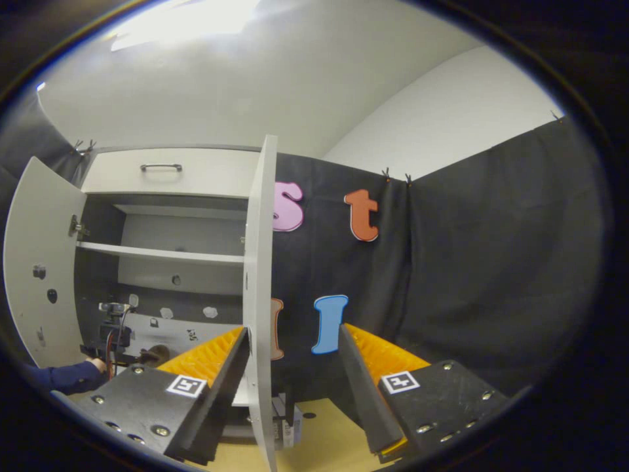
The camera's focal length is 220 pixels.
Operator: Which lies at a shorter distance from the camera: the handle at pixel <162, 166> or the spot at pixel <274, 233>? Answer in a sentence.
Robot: Of the handle at pixel <162, 166> and the spot at pixel <274, 233>, the lower depth value goes to the handle at pixel <162, 166>.
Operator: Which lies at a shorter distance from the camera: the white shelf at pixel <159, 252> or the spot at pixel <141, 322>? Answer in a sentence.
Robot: Of the white shelf at pixel <159, 252> and the spot at pixel <141, 322>, the lower depth value goes to the white shelf at pixel <159, 252>.
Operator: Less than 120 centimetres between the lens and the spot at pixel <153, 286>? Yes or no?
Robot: yes
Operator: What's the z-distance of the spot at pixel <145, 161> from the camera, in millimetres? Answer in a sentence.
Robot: Seen from the camera, the spot at pixel <145, 161> lies at a depth of 365 millimetres.
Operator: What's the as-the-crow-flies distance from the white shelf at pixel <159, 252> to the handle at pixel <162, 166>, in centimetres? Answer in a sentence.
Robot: From the white shelf at pixel <159, 252> to the handle at pixel <162, 166> it is 23.4 centimetres.
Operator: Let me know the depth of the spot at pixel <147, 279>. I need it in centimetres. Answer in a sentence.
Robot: The spot at pixel <147, 279> has a depth from the camera of 54.4 centimetres.
